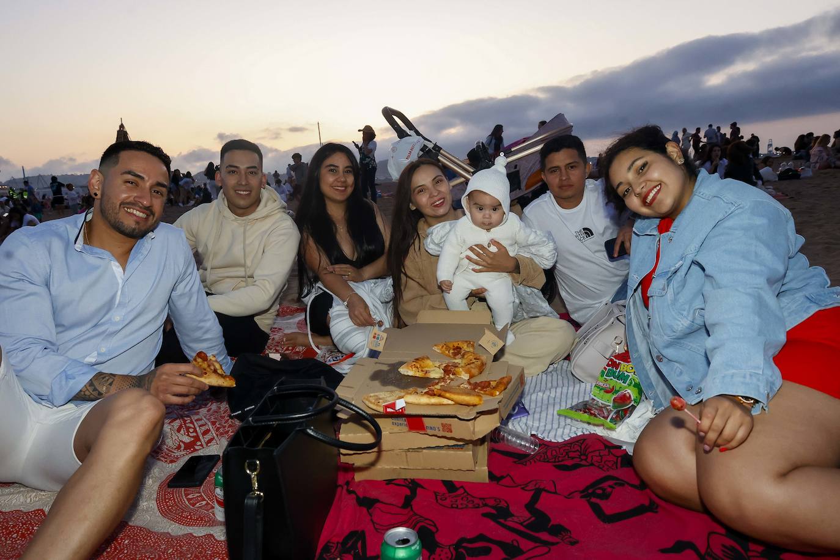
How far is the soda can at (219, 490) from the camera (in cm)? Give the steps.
Opposite edges: (218, 467), (220, 521)
True span ~ 25.7 cm
Span in pixels = sqrt((220 - 218)**2 + (521 - 467)**2) = 54 px
Focal length ~ 540 px
Distance = focal length * true span / span in pixels = 540 * 25.7 / 54 = 257.0 cm
